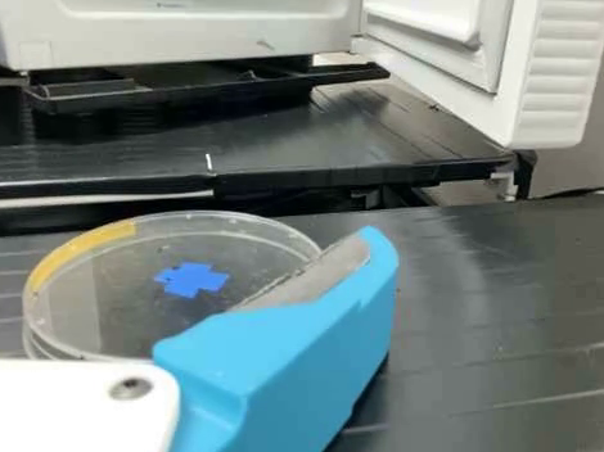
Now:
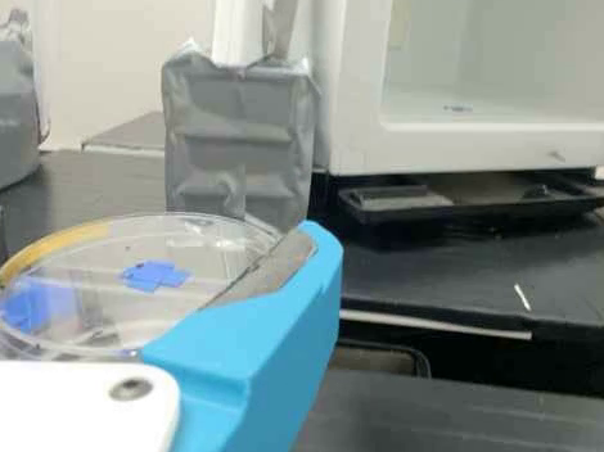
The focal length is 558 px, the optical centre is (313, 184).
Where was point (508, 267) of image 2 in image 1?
[209, 144]
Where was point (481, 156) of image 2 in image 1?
[187, 45]
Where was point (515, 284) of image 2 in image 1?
[207, 153]
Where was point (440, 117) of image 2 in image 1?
[141, 8]
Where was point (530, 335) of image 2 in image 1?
[212, 192]
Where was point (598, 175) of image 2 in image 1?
[314, 65]
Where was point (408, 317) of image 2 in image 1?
[93, 195]
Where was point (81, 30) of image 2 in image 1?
out of view
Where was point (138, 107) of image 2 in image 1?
out of view
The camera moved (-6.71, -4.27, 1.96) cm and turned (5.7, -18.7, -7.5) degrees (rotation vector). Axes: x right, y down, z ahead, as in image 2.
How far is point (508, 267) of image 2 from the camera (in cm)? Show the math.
Same point in image 1: (209, 144)
Lens distortion: small
With the camera's turn undone = (209, 144) rotated by (-5.7, 18.7, 7.5) degrees = (395, 199)
Disparity in x = 395 - 508 = -113 px
Pixels from centre = 395 - 313 = 82 px
Depth = (focal length × move right - pixels from centre × move ahead) / disparity = (558 × (-6.71) - 82 × 1.96) / (-113) = (-3744.18 - 160.72) / (-113) = -3904.9 / (-113) = 34.6 cm
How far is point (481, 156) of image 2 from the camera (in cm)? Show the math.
Same point in image 1: (187, 45)
Lens distortion: small
With the camera's turn undone = (187, 45) rotated by (-5.7, 18.7, 7.5) degrees = (387, 102)
Disparity in x = 387 - 481 = -94 px
Pixels from centre = 387 - 313 = 74 px
Depth = (focal length × move right - pixels from centre × move ahead) / disparity = (558 × (-6.71) - 74 × 1.96) / (-94) = (-3744.18 - 145.04) / (-94) = -3889.22 / (-94) = 41.4 cm
